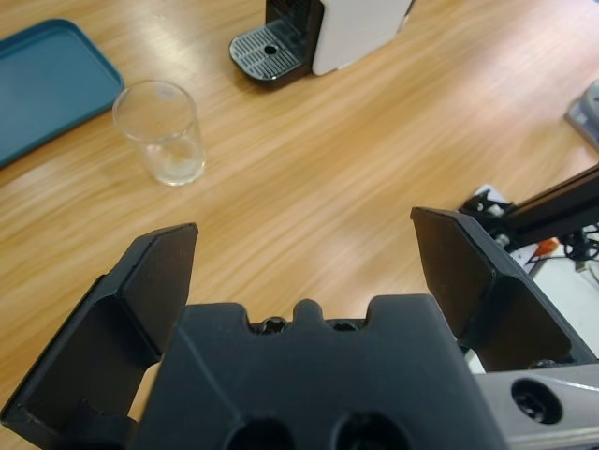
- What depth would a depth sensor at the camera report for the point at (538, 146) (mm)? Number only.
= 440
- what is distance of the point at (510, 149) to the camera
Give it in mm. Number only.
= 427
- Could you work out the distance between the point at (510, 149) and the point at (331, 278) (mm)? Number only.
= 358
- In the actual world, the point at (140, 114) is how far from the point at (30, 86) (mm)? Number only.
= 168
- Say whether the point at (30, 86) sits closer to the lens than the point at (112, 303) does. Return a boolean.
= False
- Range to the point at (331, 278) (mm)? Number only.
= 320
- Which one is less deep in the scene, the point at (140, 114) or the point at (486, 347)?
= point at (486, 347)
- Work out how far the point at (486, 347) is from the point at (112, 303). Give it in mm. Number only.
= 109
